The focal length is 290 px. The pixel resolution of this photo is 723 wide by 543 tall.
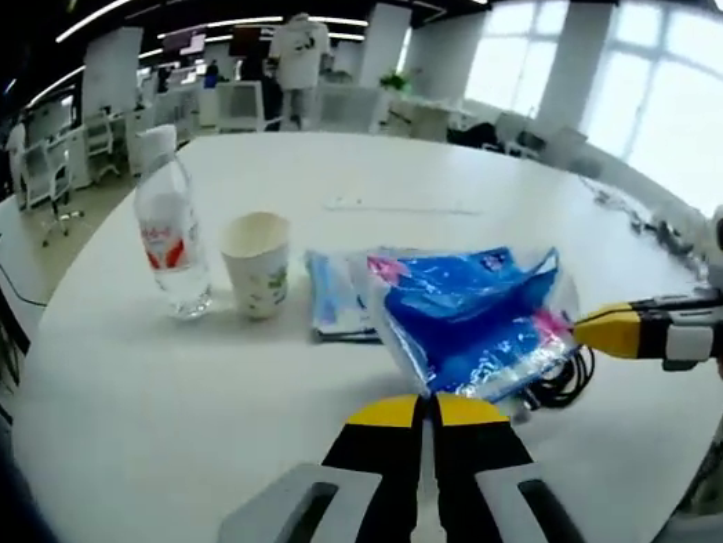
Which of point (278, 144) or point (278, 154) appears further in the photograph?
point (278, 144)

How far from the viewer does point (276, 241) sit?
0.274m

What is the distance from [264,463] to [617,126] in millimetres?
2928

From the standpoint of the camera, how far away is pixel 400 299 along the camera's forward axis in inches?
5.38

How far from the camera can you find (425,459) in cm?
17.7

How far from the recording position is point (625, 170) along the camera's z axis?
5.065 feet

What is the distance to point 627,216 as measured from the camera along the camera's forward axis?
76.9cm

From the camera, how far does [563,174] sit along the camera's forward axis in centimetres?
105.4

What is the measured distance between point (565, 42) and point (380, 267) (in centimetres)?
354.5

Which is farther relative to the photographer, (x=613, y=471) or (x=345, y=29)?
(x=345, y=29)

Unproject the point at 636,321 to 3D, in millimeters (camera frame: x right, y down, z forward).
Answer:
(152, 29, 109)

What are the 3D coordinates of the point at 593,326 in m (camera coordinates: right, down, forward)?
(0.139, 0.035, 0.135)

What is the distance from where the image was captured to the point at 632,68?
118.8 cm

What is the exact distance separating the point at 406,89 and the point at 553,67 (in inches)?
69.47

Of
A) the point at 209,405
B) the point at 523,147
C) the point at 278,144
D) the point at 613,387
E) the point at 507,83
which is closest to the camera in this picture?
the point at 209,405

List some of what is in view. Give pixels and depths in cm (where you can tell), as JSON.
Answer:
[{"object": "blue plastic bag", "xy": [479, 315], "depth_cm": 14.2}, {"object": "paper cup", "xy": [255, 261], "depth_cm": 22.4}, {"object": "white tabletop", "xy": [155, 401]}]

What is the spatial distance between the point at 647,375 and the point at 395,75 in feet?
12.150

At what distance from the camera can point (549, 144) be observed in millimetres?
1809
